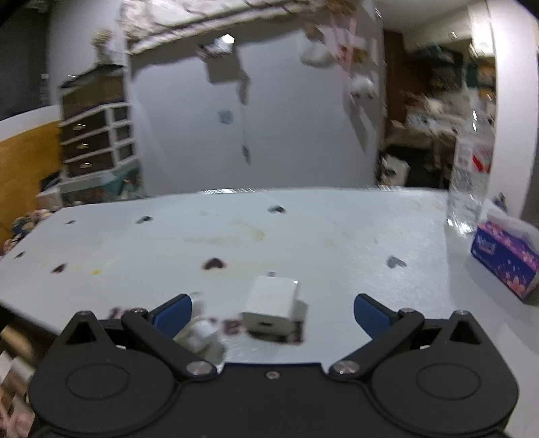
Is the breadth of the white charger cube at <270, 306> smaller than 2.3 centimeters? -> no
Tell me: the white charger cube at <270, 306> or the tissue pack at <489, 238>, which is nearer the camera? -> white charger cube
